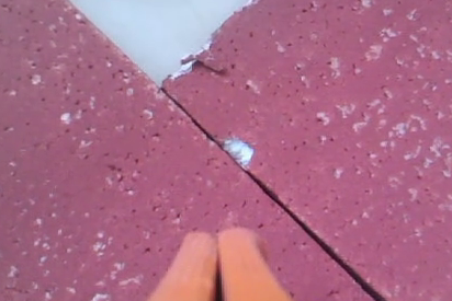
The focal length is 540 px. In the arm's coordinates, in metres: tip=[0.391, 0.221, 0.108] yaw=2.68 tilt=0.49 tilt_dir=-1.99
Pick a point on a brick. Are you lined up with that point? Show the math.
Brick: pixel (404, 112)
Spot straight below the gripper: (222, 243)
Offset right in the image ≈ 0.069 m
Offset up in the image ≈ 0.050 m
Image right, in the arm's axes = (cos(yaw), sin(yaw)) = (cos(2.68), sin(2.68)) = (-0.895, 0.445)
Image up, in the arm's axes = (-sin(yaw), cos(yaw)) = (-0.445, -0.895)
Move = offset right × image right + offset up × image up = 0.069 × (-0.895, 0.445) + 0.050 × (-0.445, -0.895) = (-0.084, -0.014) m
New position = tip + move = (0.391, 0.221) + (-0.084, -0.014) = (0.307, 0.207) m
Distance to move = √((-0.084)² + (-0.014)²) = 0.085 m
Lined up (within 0.02 m)? 0.085 ≥ 0.02, so no
